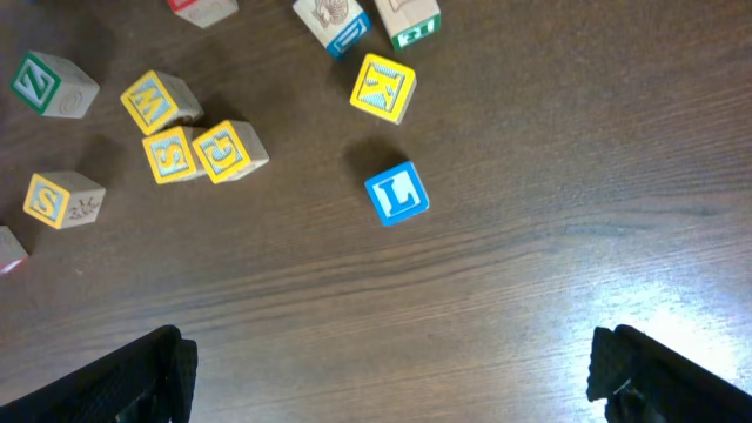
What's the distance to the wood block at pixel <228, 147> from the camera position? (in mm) Close to 238 mm.
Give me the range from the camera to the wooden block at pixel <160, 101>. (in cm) I'd estimate 23.9 cm.
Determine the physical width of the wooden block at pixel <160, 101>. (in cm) It's about 4.0 cm across.
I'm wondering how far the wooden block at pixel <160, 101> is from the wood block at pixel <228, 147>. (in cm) I get 5.3 cm.
